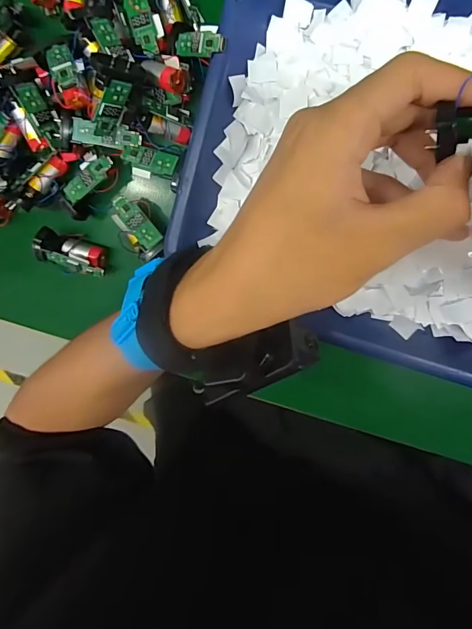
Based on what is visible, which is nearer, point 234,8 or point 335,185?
point 335,185

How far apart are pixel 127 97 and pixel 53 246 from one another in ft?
0.41

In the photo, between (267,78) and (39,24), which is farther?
(39,24)

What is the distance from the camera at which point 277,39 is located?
0.774ft

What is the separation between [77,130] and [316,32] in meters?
0.18

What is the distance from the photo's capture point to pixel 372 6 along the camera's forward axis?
211 millimetres

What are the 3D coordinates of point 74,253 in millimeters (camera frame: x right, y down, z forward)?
(-117, -51, 309)

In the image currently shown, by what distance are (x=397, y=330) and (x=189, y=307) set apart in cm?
14.8

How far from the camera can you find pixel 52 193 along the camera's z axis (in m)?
0.30

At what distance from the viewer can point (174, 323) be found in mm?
190

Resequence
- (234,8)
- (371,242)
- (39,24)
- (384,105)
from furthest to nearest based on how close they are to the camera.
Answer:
(39,24), (234,8), (371,242), (384,105)

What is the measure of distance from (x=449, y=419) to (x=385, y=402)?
0.159ft

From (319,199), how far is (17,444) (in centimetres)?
25.6

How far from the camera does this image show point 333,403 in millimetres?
323

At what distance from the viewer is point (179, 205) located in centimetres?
26.4

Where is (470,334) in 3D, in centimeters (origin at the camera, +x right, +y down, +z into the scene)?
(15.8, 1.1, 25.3)

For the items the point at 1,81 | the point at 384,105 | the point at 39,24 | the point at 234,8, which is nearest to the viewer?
the point at 384,105

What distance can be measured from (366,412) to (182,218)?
8.06 inches

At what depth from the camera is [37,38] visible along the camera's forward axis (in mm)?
291

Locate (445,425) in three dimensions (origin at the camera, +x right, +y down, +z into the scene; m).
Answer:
(0.162, 0.080, 0.306)

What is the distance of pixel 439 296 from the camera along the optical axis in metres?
0.25

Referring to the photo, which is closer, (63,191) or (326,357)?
(63,191)

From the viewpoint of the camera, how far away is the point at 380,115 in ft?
0.40
